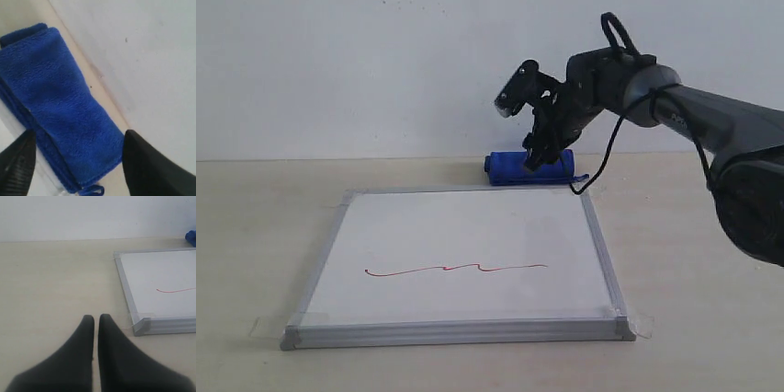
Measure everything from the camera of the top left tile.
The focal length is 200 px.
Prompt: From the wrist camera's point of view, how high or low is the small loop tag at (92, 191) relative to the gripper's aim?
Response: down by 0.101m

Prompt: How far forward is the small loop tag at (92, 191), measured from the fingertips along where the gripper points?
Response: 0.061m

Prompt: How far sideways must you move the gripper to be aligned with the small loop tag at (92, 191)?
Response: right by 0.013m

